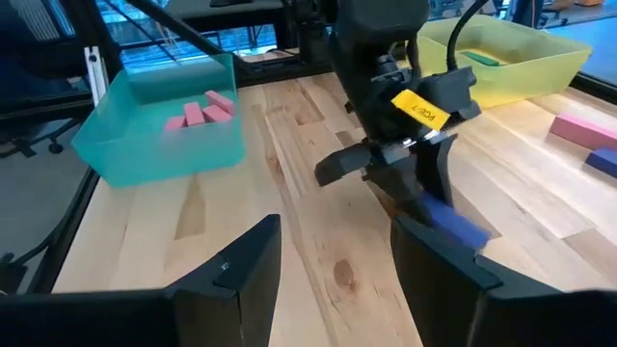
Input: In a 180-degree rotated copy of this photo, is the gripper to the left of the blue block @ [450, 223]?
Output: no
Input: Would a small rightward step of the gripper, as seen by the wrist camera, shrink its side-to-side gap to the pink block @ [576, 130]?
Output: yes
